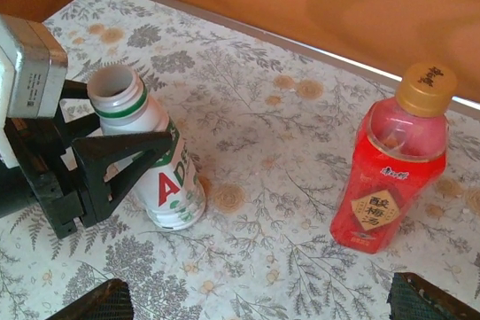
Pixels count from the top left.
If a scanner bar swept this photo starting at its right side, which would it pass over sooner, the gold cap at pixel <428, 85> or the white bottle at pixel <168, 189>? the gold cap
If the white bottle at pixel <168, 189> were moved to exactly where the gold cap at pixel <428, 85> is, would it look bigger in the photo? yes
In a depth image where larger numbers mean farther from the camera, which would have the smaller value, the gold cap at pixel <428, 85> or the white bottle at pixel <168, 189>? the gold cap
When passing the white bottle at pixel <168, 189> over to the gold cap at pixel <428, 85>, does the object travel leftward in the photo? no
